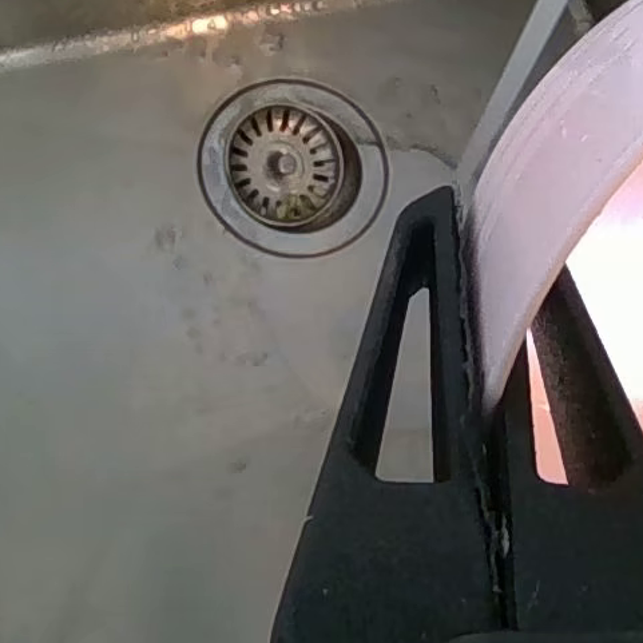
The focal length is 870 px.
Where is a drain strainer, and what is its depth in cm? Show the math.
Location: (294, 157)
Edge pixels: (198, 168), (385, 168)
Apparent size = 385 - 198 = 187 px
Physical size ≈ 11.5 cm
Distance = focal length × physical size / apparent size = 870 × 11.5 / 187 = 53.5 cm
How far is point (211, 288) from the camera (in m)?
0.502
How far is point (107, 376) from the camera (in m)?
0.475
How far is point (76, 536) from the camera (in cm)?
44.8
